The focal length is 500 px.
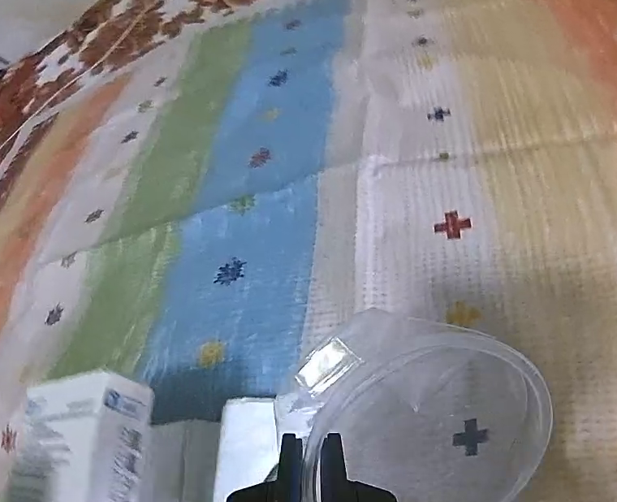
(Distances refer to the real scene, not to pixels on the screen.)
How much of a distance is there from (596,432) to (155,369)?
24.6 centimetres

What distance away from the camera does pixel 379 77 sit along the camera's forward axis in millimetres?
394

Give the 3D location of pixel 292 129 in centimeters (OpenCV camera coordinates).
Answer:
(-1.2, -9.8, 39.4)

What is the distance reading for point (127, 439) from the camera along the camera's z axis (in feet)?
0.521

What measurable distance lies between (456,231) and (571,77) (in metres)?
0.169

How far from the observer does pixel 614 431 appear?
0.165m

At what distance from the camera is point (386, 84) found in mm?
384

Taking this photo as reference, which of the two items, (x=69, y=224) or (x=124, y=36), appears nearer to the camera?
(x=69, y=224)

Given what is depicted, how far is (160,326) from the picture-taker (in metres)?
0.314

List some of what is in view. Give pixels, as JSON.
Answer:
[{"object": "clear lid", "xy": [440, 423]}]

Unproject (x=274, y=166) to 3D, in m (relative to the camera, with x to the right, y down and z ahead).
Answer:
(-0.025, -0.064, 0.372)

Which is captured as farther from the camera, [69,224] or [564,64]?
[69,224]

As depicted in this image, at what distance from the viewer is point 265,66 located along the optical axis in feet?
1.636

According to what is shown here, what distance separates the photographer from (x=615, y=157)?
25.1 cm

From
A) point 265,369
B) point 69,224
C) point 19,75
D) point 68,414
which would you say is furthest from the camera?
point 19,75

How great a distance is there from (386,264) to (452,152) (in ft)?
0.306

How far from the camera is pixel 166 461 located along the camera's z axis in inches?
9.52

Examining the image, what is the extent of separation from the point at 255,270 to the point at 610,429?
8.63 inches
